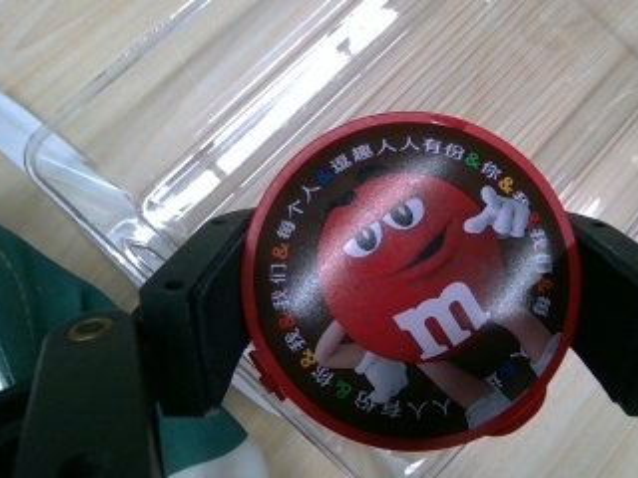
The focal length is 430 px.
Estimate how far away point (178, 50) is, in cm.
21.6
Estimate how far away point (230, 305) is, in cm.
7.9
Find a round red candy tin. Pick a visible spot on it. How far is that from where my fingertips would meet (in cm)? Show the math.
Where the fingertips would meet: at (413, 246), depth ≈ 11.2 cm
Round red candy tin: at (411, 273), depth ≈ 7.9 cm
Ahead = object depth - fingertip depth = 7.9 - 11.2 = -3.3 cm
Right of the fingertips ≈ -0.3 cm
Down from the fingertips ≈ 0.4 cm
Total distance = √(ahead² + right² + down²) = √((-3.3)² + (-0.3)² + 0.4²) = 3.3 cm
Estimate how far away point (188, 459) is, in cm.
14.1
